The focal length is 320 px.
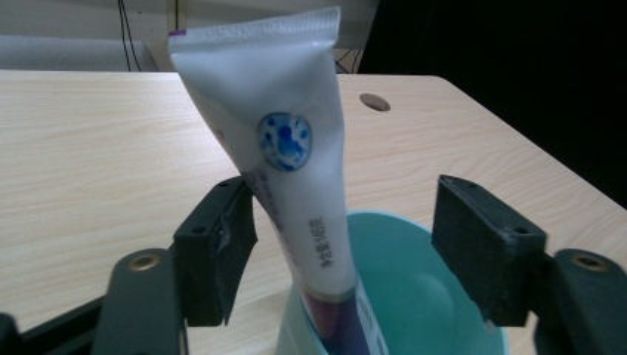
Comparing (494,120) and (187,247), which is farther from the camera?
(494,120)

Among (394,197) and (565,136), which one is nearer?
(394,197)

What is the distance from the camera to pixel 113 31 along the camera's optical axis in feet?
3.855

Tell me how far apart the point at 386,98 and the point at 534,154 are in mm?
247

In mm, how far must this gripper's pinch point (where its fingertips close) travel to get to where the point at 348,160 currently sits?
245

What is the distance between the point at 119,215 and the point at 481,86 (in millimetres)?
1238

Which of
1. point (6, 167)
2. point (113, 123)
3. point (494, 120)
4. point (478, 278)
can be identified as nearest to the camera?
point (478, 278)

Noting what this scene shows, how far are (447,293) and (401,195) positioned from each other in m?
0.182

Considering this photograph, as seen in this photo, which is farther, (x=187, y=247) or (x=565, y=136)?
(x=565, y=136)

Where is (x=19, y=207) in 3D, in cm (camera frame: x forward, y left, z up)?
(21.5, 19.8, -2.0)

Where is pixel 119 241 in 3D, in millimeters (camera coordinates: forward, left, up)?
(216, 132, -43)

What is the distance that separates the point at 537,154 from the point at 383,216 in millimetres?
470

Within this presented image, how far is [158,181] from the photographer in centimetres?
26.2

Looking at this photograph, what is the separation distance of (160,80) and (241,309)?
28.6 centimetres

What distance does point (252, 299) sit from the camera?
0.213 metres

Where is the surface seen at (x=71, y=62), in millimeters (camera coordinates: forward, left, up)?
(1185, 901, 428)

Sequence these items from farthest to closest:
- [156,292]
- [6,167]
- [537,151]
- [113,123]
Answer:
[537,151], [113,123], [6,167], [156,292]

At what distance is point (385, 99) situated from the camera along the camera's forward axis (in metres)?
0.498

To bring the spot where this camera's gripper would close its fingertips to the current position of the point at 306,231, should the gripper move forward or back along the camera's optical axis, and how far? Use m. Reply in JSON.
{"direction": "back", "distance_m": 0.045}

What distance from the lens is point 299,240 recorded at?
0.233ft

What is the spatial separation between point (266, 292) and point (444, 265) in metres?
0.120

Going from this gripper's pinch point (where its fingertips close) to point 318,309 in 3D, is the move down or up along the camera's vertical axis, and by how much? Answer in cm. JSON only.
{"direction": "down", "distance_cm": 2.6}

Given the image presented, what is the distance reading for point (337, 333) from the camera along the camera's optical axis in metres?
0.099

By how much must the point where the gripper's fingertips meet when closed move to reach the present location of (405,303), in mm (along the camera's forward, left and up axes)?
(64, -42, -63)

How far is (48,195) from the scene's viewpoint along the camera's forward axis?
226mm

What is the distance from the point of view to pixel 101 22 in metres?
1.137

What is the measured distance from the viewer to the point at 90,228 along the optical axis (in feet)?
0.713
